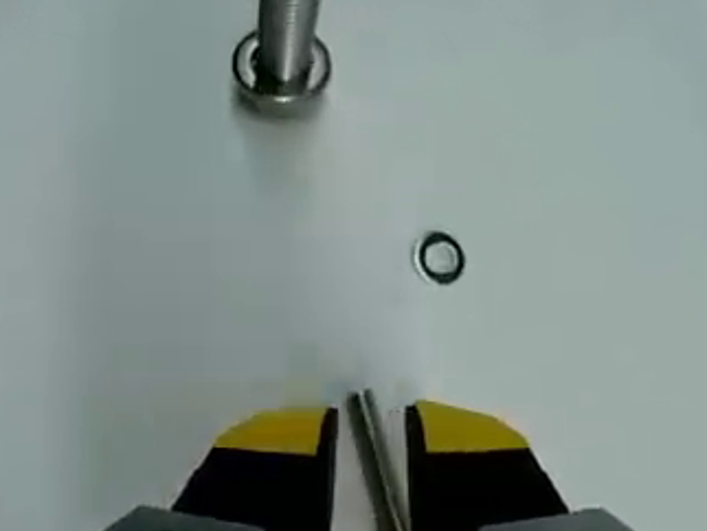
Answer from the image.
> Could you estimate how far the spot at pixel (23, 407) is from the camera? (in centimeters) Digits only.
12
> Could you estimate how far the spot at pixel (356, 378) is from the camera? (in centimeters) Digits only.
15
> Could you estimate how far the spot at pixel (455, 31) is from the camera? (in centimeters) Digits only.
20
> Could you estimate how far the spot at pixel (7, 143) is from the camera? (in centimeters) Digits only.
14
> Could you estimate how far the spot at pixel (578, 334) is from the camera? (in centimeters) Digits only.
16
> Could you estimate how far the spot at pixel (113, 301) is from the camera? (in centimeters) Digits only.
14
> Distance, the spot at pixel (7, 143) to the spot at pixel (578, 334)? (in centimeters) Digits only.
24
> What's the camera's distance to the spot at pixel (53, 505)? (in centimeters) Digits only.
12
